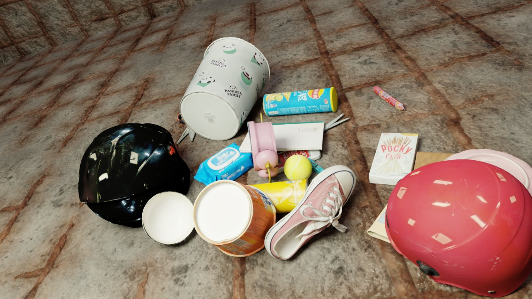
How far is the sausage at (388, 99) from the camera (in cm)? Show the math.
Edge pixels: (373, 87), (404, 109)
True size across the line of sight ≈ 10.7 cm
Apparent size = √((404 − 373)² + (109 − 87)²) = 38 px
Focal length ≈ 380 px
Depth = focal length × true size / apparent size = 380 × 10.7 / 38 = 107.0 cm
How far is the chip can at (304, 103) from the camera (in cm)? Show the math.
Edge pixels: (262, 104), (337, 99)
True size across the line of sight ≈ 22.1 cm
Apparent size = √((337 − 262)² + (104 − 99)²) = 75 px
Depth = focal length × true size / apparent size = 380 × 22.1 / 75 = 112.0 cm
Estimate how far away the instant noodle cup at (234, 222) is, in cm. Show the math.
Edge pixels: (193, 217), (275, 217)
True size across the line of sight ≈ 16.2 cm
Apparent size = 275 − 193 = 82 px
Depth = focal length × true size / apparent size = 380 × 16.2 / 82 = 75.1 cm
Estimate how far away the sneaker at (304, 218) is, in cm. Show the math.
Edge pixels: (352, 171), (277, 258)
True size across the line of sight ≈ 22.2 cm
Apparent size = √((352 − 277)² + (258 − 171)²) = 115 px
Depth = focal length × true size / apparent size = 380 × 22.2 / 115 = 73.4 cm
